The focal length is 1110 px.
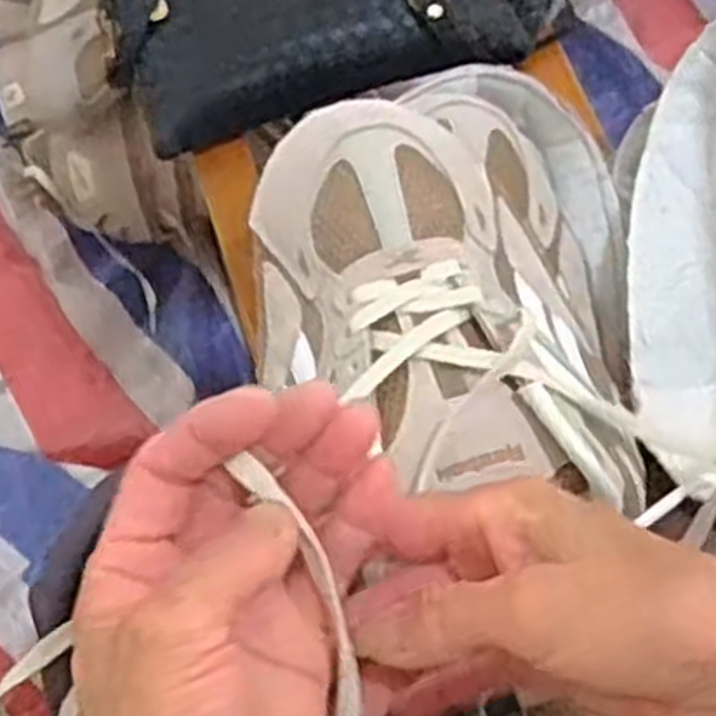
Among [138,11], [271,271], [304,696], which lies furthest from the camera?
[138,11]

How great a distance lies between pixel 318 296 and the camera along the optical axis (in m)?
0.47

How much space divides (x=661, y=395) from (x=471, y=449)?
4.73 inches

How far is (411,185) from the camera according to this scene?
466 millimetres

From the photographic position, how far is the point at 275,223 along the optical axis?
48.1cm

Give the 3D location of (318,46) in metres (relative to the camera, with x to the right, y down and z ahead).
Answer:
(-0.021, -0.167, 0.600)

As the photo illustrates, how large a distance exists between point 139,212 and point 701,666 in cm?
66.5

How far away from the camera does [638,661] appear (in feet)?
0.88

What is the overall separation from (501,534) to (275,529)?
0.206 ft

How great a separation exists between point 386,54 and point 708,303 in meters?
0.22

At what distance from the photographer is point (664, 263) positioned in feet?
1.69

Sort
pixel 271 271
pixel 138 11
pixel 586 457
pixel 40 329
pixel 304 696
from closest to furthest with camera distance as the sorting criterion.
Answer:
1. pixel 304 696
2. pixel 586 457
3. pixel 271 271
4. pixel 138 11
5. pixel 40 329

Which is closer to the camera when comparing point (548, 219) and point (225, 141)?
point (548, 219)

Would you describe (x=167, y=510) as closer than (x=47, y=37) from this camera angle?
Yes

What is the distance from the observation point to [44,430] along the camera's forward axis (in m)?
0.88

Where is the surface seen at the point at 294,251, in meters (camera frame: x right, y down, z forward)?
(-0.027, -0.045, 0.475)

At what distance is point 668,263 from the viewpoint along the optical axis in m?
0.52

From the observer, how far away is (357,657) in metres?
0.32

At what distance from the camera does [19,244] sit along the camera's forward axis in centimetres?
97.2

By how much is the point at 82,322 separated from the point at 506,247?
525 mm

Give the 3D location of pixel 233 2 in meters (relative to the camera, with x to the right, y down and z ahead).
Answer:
(-0.067, -0.192, 0.605)

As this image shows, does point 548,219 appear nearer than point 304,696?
No

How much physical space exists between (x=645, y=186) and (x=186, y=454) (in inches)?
12.04
